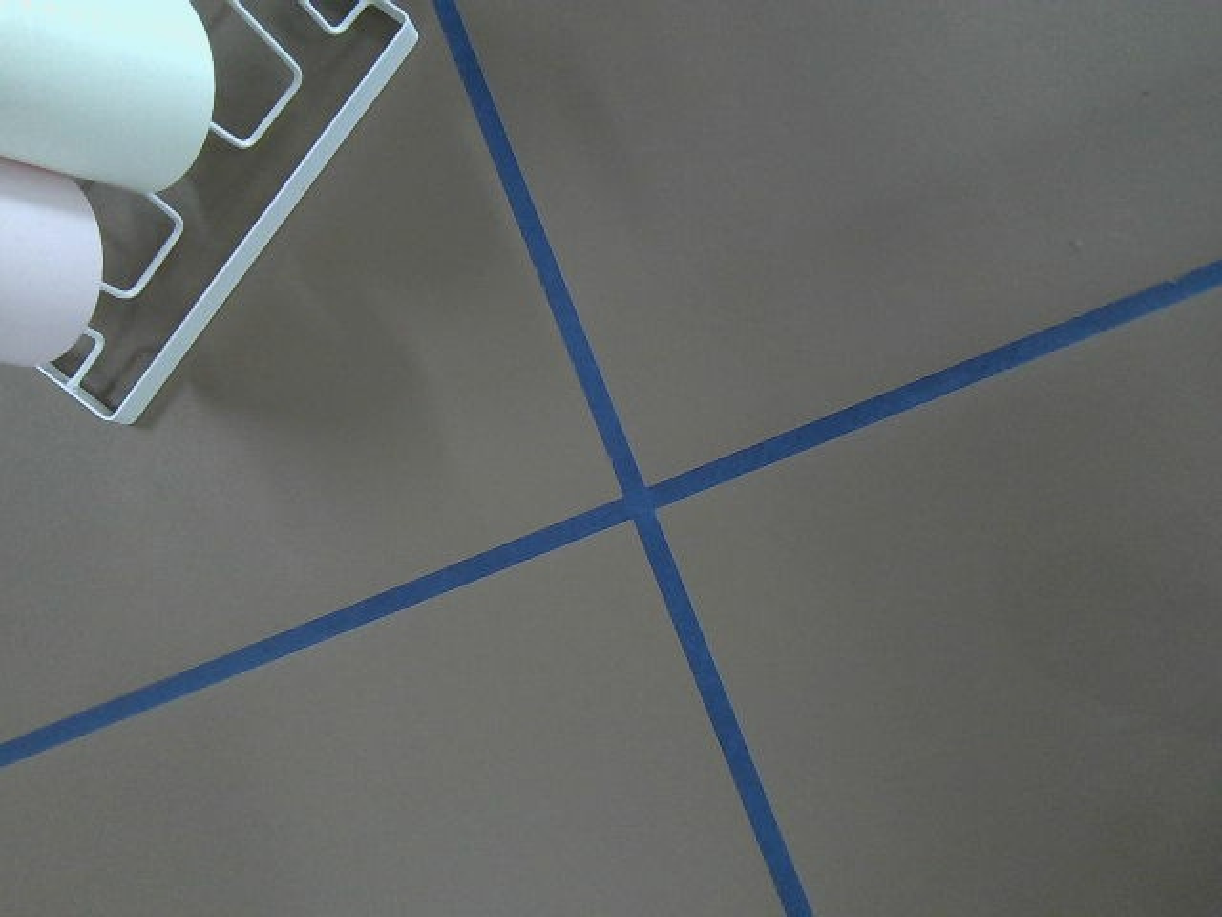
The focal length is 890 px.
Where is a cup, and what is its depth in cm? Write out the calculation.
Pixel: (48, 224)
Edge pixels: (51, 172), (51, 360)
Span in pixels = 360 - 172 = 188 px
True span ≈ 6.6 cm
Distance = focal length × true span / span in pixels = 890 × 6.6 / 188 = 31.2 cm
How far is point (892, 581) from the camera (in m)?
0.360
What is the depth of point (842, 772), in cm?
35.6
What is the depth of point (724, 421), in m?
0.374
